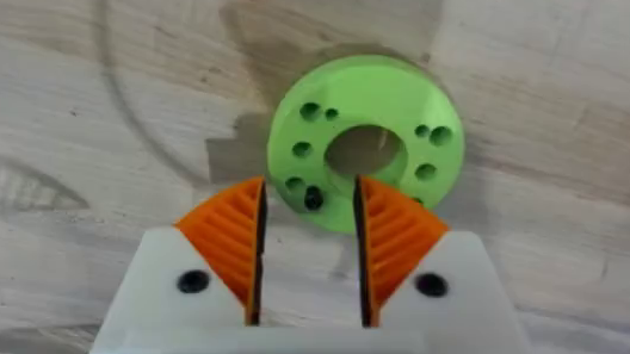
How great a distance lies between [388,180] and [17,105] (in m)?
0.183

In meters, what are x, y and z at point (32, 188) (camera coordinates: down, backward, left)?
(0.006, -0.229, 0.152)

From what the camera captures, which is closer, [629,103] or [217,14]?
[217,14]

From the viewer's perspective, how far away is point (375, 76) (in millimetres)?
180

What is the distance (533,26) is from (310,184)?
0.119 m

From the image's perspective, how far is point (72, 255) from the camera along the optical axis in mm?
255

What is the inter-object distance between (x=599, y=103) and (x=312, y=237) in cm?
15.8

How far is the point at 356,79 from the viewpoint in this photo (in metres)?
0.181

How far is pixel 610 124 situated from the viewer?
21.5 cm

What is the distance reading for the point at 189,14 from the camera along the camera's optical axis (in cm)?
18.5

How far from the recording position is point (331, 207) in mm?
214

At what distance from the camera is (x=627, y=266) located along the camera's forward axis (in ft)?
0.866

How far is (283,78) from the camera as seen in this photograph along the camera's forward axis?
7.88 inches

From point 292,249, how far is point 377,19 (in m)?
0.135

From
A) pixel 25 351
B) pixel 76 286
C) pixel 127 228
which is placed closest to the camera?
pixel 127 228

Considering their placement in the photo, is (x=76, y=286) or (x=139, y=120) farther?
(x=76, y=286)

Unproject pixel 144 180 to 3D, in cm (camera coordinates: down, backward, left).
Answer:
(0.2, -22.8, 9.0)
